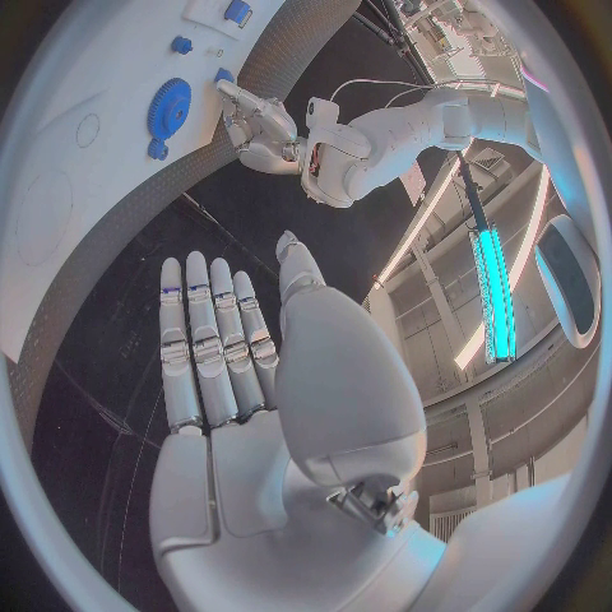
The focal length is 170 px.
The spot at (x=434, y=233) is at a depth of 234.1 cm.
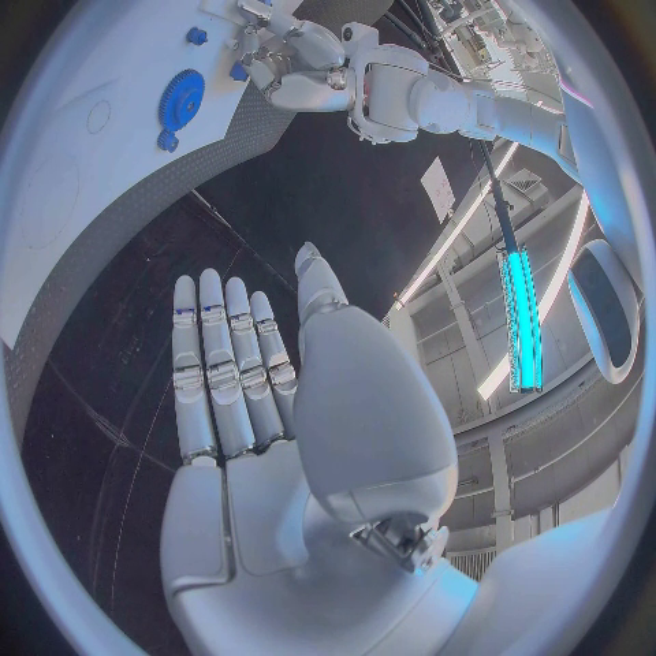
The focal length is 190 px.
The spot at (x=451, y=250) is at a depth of 233.7 cm.
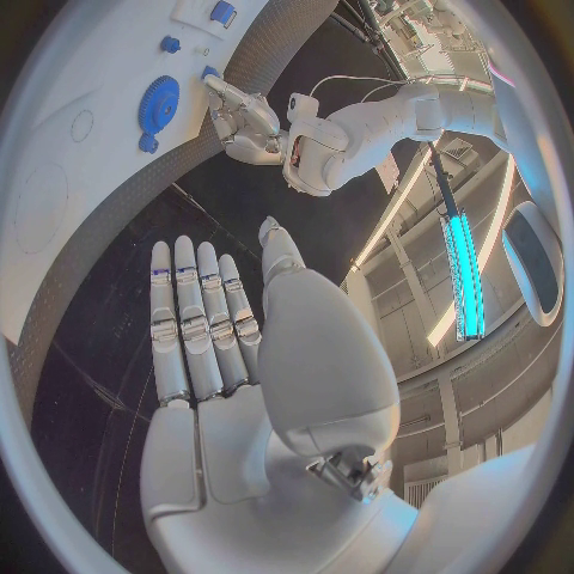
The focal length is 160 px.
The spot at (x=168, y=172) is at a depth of 23.4 cm.
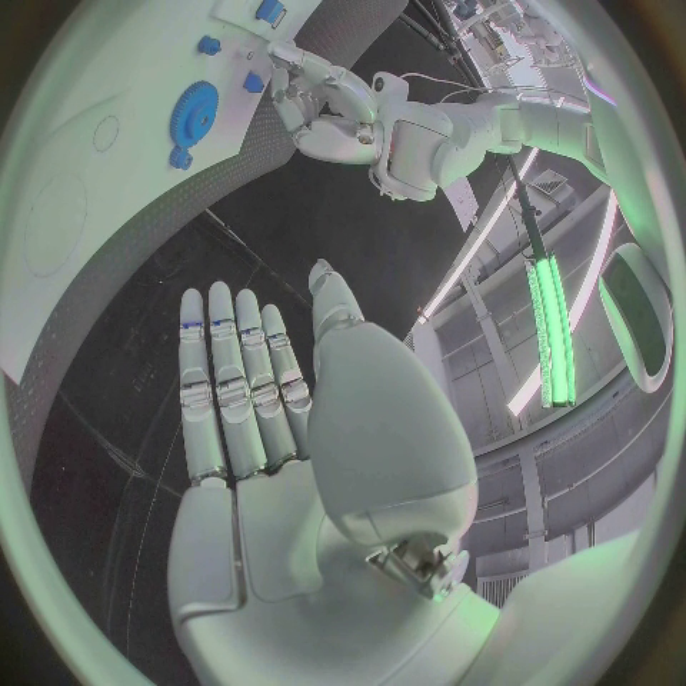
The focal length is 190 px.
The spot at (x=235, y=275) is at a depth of 75.3 cm.
